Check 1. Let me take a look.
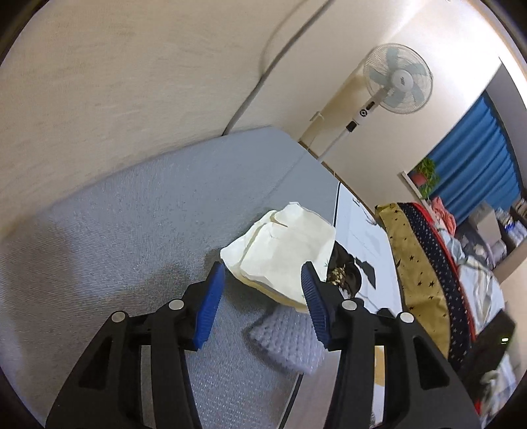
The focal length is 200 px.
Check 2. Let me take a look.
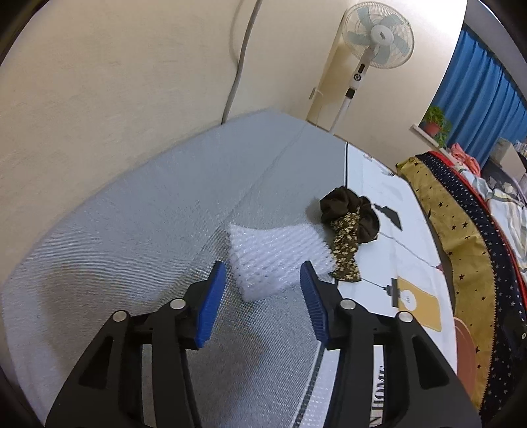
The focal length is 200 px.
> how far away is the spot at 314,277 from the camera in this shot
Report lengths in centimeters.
The spot at 314,277 sits about 9.9 centimeters away.
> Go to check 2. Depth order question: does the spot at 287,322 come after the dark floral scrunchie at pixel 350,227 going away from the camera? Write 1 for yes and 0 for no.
0
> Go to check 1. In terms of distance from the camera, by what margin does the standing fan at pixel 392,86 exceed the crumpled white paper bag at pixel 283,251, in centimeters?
Approximately 58.1 centimeters.
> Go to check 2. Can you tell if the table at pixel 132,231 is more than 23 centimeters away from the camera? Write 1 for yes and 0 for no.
0
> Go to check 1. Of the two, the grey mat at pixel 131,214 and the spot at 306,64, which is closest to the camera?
The grey mat at pixel 131,214, it seems.
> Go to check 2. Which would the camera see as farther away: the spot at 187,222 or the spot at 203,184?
The farther one is the spot at 203,184.
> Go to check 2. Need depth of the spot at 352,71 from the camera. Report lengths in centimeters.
About 104.8 centimeters from the camera.
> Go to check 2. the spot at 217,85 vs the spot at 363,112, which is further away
The spot at 363,112, I'd say.
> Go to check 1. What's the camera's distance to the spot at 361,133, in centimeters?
About 124.3 centimeters.
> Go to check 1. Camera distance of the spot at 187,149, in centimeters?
It's 22.6 centimeters away.
